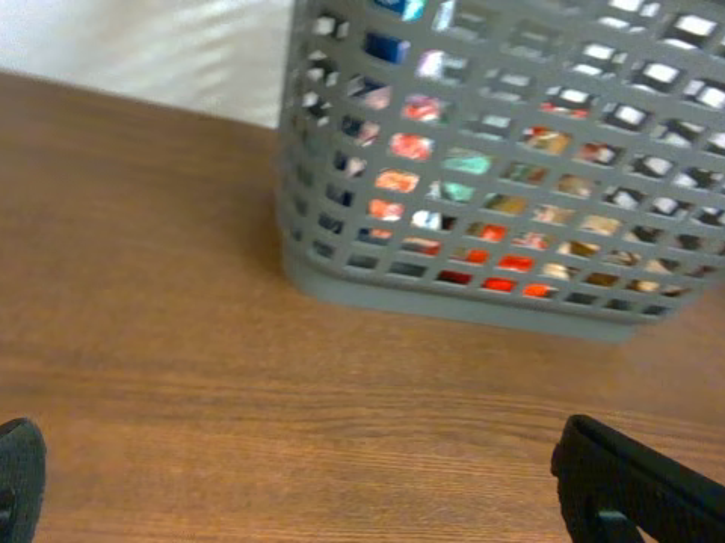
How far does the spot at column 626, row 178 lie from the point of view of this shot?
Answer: roughly 12.3 inches
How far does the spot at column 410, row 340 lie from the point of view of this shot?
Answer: roughly 14.7 inches
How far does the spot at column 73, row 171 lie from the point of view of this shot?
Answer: roughly 15.8 inches
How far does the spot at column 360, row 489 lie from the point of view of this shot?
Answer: roughly 10.5 inches
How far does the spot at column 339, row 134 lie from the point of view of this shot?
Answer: roughly 10.9 inches
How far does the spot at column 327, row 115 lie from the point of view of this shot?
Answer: roughly 11.4 inches
